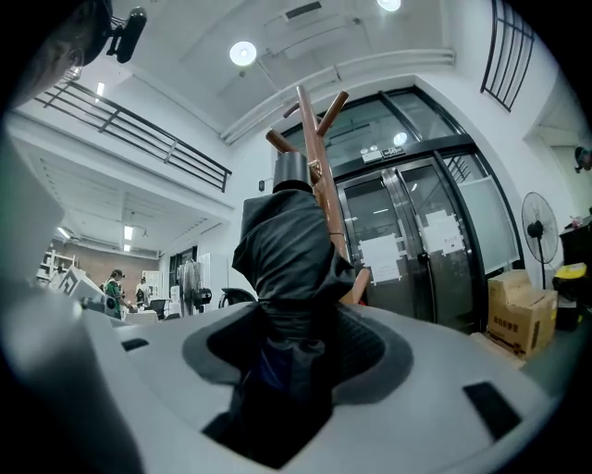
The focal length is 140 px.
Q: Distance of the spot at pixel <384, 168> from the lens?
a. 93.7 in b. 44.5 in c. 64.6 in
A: c. 64.6 in
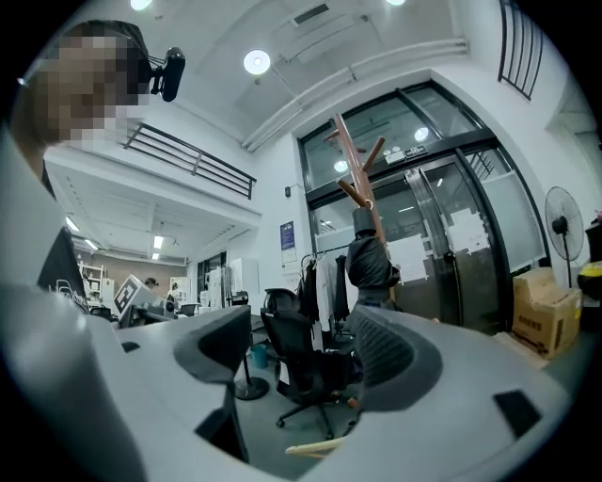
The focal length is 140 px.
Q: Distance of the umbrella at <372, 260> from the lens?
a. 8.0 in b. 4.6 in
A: a. 8.0 in
